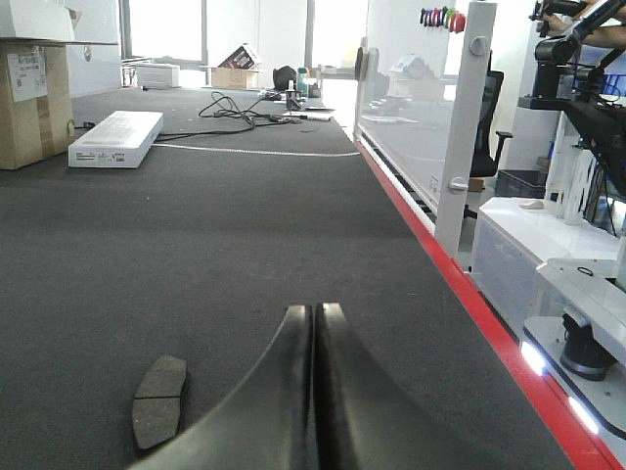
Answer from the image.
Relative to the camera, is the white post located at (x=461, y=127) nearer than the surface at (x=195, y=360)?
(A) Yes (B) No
(B) No
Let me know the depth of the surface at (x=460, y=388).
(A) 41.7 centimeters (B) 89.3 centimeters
(A) 41.7 centimeters
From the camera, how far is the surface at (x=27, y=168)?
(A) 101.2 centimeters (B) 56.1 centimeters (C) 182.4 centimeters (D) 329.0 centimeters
(A) 101.2 centimeters
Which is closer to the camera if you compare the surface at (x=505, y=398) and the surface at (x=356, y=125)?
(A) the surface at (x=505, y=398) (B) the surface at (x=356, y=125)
(A) the surface at (x=505, y=398)
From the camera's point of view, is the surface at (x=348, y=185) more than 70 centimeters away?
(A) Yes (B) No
(A) Yes
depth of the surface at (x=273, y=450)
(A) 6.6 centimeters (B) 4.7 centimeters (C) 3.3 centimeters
(A) 6.6 centimeters
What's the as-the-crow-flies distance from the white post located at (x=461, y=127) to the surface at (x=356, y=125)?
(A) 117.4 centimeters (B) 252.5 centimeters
(A) 117.4 centimeters
